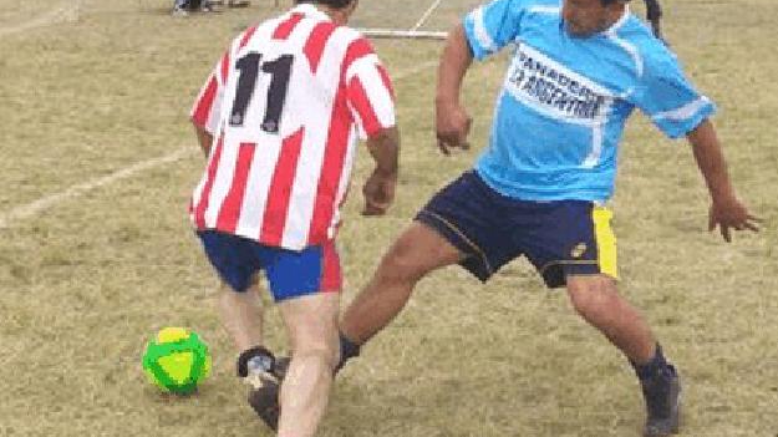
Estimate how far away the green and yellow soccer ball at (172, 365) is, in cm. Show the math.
Opposite edges: (141, 360), (211, 360)
Actual size ≈ 27.0 cm
Size in the image = 211 - 141 = 70 px
Focal length ≈ 1420 px
Depth = focal length · actual size / size in the image = 1420 · 27.0 / 70 = 547.7 cm
